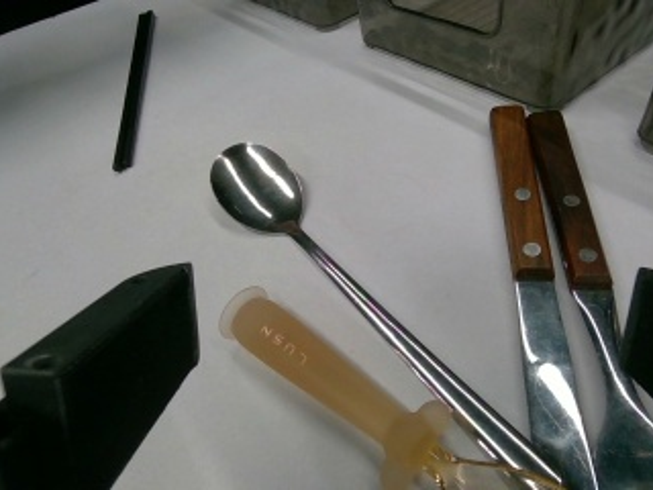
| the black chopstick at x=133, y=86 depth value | 320 mm |
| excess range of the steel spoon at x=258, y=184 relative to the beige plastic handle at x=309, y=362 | 64 mm |
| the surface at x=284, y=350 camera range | 137 mm |
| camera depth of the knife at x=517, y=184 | 169 mm |
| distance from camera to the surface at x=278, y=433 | 137 mm |
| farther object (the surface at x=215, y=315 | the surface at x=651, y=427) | The surface at x=215, y=315 |
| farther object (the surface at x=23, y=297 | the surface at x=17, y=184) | The surface at x=17, y=184 |
